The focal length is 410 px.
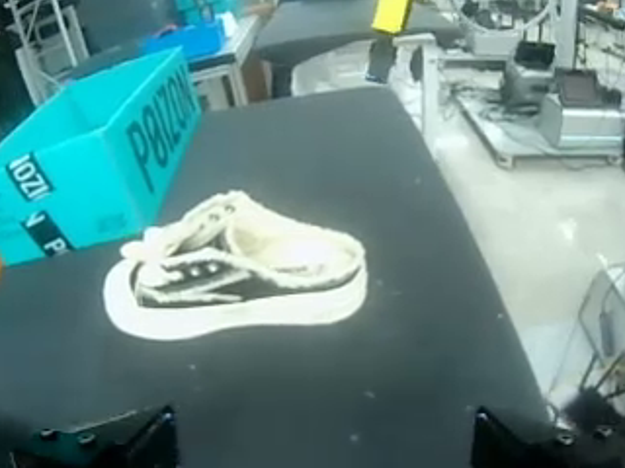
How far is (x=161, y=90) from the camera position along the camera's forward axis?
59.9cm

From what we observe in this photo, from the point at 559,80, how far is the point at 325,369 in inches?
74.06

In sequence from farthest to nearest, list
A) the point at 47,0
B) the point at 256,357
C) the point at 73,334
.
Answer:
the point at 47,0 → the point at 73,334 → the point at 256,357

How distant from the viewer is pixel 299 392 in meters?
0.312

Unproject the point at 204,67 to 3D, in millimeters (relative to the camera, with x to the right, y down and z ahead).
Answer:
(-387, -603, 1363)

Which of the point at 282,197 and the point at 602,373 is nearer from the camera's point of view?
the point at 282,197

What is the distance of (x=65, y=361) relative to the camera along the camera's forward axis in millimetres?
369

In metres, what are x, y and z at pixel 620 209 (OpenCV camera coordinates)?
(1.361, -0.141, 1.465)

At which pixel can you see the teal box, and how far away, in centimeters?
[84, 153], 43.0 centimeters

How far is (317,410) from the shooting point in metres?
0.298

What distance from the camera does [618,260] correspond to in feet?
4.114

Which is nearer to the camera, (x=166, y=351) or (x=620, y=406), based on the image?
(x=166, y=351)

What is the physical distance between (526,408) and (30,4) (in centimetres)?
442.9

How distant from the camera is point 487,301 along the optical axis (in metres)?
0.353

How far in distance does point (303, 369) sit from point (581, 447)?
0.282 m

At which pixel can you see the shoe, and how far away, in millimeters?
[243,277], 322 millimeters

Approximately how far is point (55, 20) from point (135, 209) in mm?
3897

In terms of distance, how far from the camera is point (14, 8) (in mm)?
2720

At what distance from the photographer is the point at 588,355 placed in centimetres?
91.7
